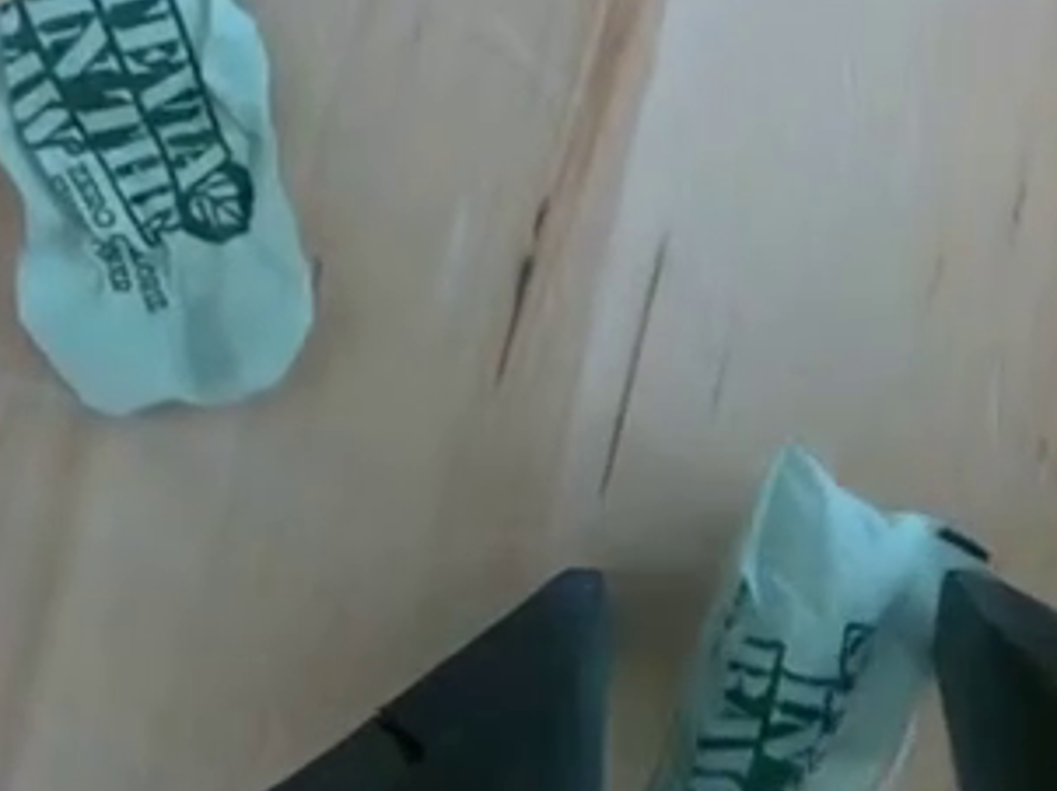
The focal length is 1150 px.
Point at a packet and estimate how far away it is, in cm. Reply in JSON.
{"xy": [110, 61], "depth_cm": 10.1}
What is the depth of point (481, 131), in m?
0.112
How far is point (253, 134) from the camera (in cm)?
10.5
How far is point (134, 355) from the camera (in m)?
0.105
